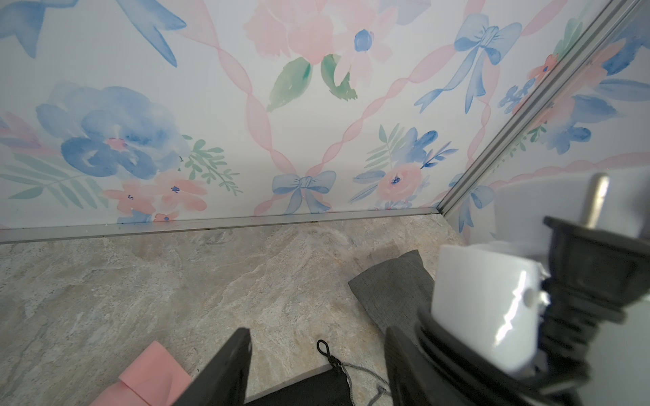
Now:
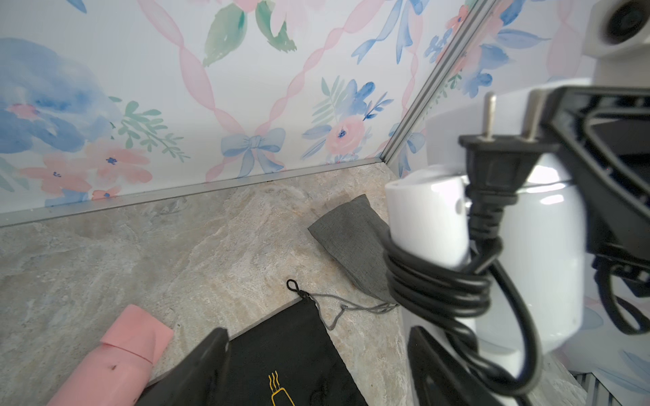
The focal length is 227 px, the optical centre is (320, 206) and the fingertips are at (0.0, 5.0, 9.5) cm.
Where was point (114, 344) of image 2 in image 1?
[130, 385]
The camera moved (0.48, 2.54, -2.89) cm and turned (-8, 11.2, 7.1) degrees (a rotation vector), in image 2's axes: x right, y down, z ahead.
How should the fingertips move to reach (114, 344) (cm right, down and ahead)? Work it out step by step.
Match in image 1: (130, 385)
Lens distortion: small
With the camera's turn undone = (130, 385) rotated by (8, -11.2, -7.1) degrees = (94, 391)
Shift in y = 391 - 344 = 47 px
Pixels from centre = 391 - 206 = 185 px
Depth = (focal length × move down - pixels from centre × move ahead) / shift = (227 × 2.54 - 185 × (-2.89)) / 47 = (576.58 - (-534.65)) / 47 = 1111.23 / 47 = 23.6 cm
Right of the camera ≈ -21.4 cm
Down from the camera ≈ 13.4 cm
From the fingertips = (right, down, depth) - fingertips = (-21.4, 13.4, 23.6) - (0.0, 5.0, 9.5) = (-21.4, 8.4, 14.1) cm
Would the fingertips close on that exact spot? no
